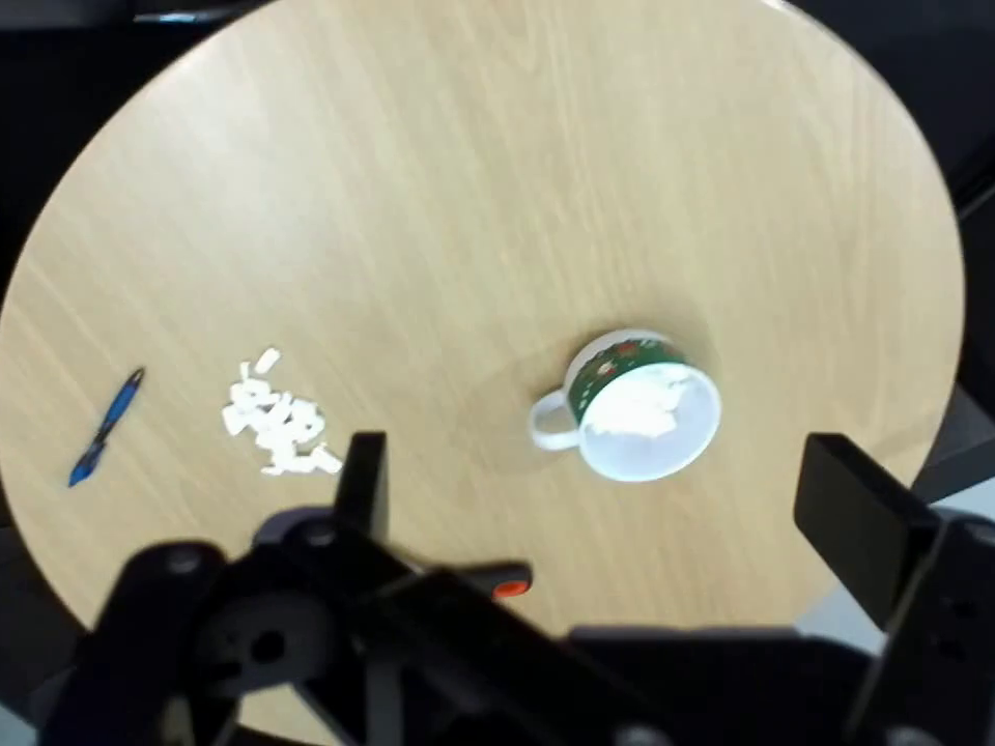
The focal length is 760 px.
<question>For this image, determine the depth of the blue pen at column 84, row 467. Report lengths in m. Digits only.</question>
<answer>0.664</answer>
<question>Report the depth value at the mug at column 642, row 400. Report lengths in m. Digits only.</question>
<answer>0.656</answer>
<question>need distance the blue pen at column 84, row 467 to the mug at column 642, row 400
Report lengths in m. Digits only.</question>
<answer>0.489</answer>
